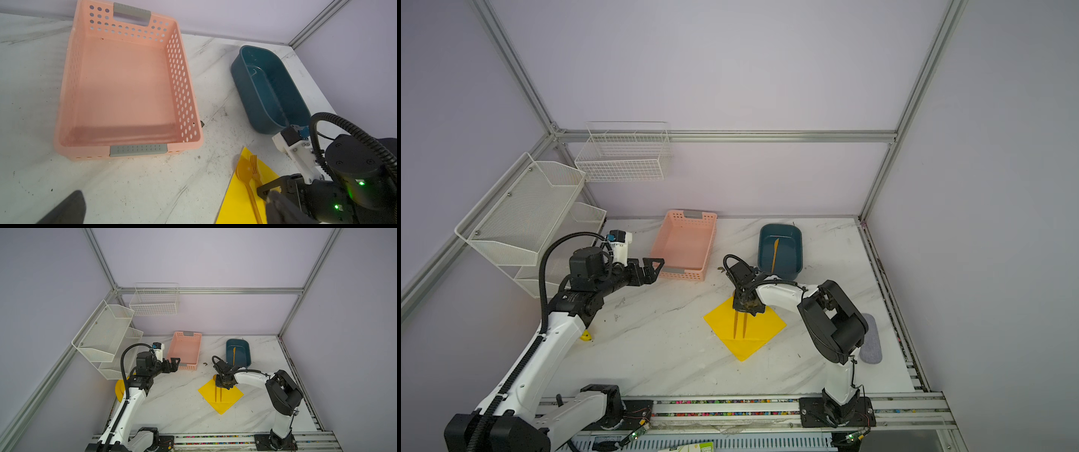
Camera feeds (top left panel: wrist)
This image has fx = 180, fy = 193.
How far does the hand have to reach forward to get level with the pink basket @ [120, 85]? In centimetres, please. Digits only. 29
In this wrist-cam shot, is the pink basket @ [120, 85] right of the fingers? no
